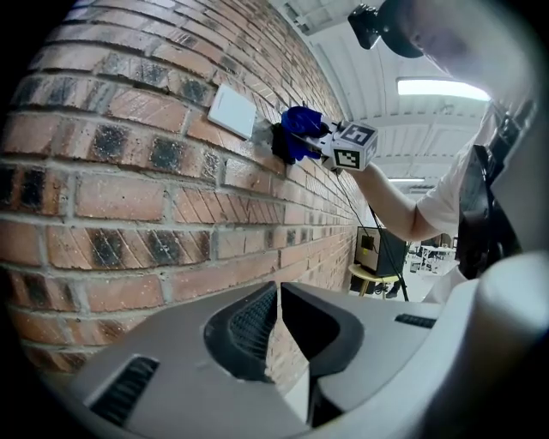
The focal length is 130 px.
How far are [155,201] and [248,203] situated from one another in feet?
0.504

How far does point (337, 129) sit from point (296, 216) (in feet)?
0.833

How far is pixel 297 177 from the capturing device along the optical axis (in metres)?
0.383

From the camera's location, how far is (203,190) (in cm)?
17.8

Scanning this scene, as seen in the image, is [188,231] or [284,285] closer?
[284,285]

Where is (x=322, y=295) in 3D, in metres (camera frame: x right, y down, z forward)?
(0.032, 0.053, 0.078)

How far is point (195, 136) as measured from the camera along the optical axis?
0.156 meters

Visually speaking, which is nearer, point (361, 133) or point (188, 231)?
point (188, 231)

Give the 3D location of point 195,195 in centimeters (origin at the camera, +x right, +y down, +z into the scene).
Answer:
(-11.7, -3.2, 16.8)

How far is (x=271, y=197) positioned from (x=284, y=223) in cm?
8.3

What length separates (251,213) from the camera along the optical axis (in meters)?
0.254

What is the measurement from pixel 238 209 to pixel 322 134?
254mm

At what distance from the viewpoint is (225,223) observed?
21.0 cm

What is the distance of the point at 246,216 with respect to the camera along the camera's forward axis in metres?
0.245

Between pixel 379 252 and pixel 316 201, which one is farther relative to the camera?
pixel 379 252

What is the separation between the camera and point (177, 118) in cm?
13.1

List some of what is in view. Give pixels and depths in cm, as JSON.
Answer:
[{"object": "control panel", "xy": [232, 112], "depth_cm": 18.8}, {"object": "black box", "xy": [377, 258], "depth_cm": 100.6}]

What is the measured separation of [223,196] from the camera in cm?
20.5
